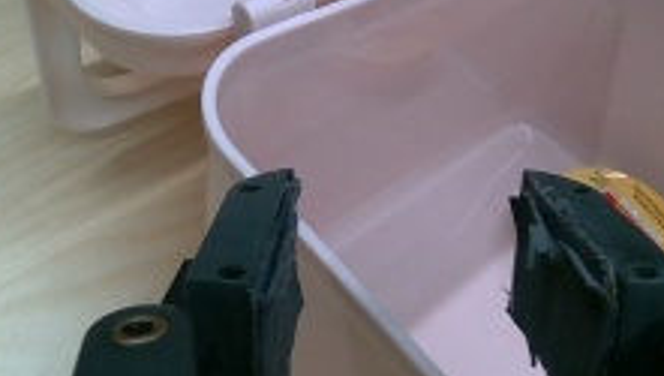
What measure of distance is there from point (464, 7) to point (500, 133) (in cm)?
12.0

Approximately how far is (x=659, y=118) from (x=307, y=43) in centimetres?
18.8

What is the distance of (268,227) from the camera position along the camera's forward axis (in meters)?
0.09

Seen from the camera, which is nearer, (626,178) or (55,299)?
(55,299)

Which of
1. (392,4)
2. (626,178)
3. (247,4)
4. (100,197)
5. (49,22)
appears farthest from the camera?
(626,178)

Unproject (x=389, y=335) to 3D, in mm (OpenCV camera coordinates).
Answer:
(9, 22, 97)

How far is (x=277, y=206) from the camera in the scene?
96 mm

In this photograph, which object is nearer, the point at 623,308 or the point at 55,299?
the point at 623,308

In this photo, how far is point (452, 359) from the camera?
254mm

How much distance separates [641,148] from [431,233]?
0.350ft

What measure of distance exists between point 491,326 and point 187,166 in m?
0.14

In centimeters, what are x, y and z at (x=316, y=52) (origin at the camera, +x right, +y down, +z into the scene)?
(-0.4, -3.7, 17.8)

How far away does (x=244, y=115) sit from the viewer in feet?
0.56

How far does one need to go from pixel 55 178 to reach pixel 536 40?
0.21 metres

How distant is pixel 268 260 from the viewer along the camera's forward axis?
83 mm

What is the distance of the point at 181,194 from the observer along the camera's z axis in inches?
10.86

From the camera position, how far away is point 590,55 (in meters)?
0.28

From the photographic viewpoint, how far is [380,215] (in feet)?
0.94

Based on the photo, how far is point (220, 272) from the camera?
78mm

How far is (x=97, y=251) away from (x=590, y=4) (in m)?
0.22

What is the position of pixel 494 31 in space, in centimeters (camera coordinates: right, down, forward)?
(6.1, -5.9, 24.4)

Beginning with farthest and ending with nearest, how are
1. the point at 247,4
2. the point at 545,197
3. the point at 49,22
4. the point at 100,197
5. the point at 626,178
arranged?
the point at 626,178, the point at 100,197, the point at 49,22, the point at 247,4, the point at 545,197

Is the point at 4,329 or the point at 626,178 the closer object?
the point at 4,329
